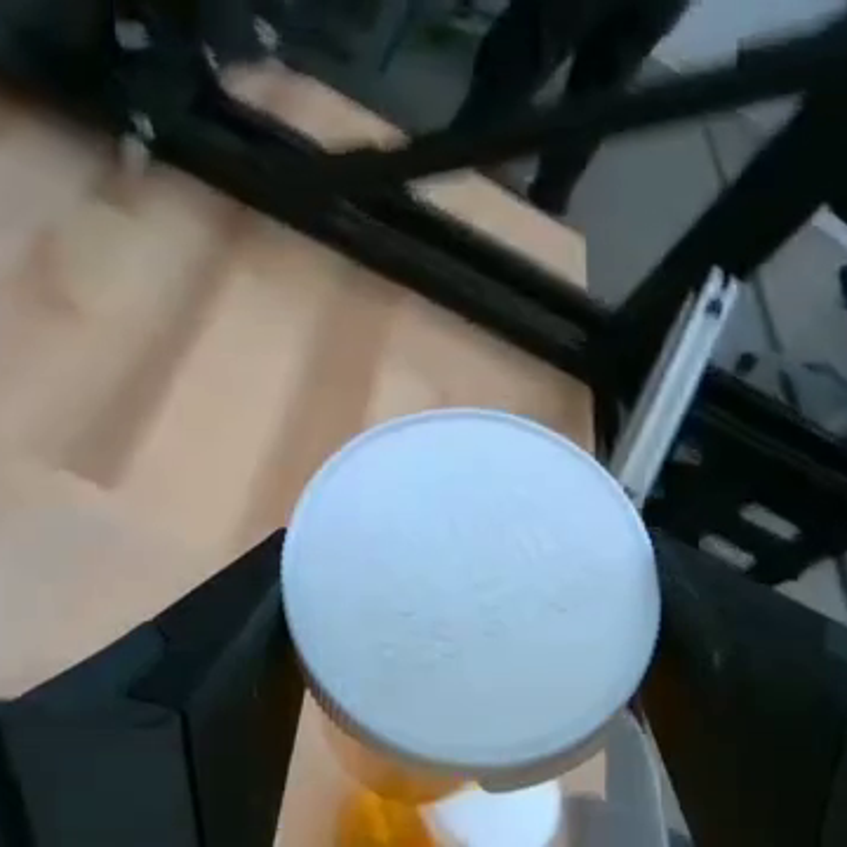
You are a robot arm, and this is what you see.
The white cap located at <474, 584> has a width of 1.7 in.
